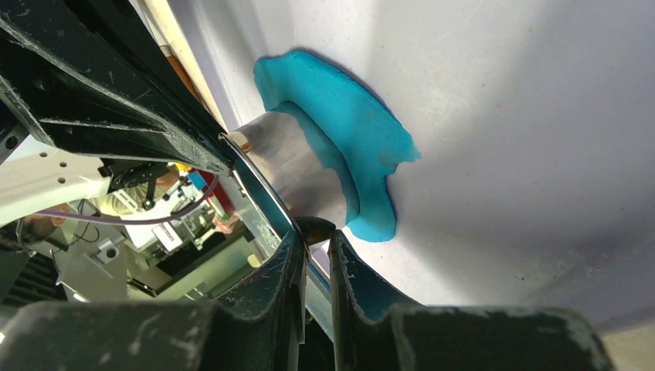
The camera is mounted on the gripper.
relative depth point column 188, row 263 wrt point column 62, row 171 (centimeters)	386
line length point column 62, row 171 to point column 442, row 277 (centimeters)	43
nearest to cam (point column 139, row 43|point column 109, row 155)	point column 139, row 43
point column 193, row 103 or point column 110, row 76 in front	point column 110, row 76
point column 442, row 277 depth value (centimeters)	13
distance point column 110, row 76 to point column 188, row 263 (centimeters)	456
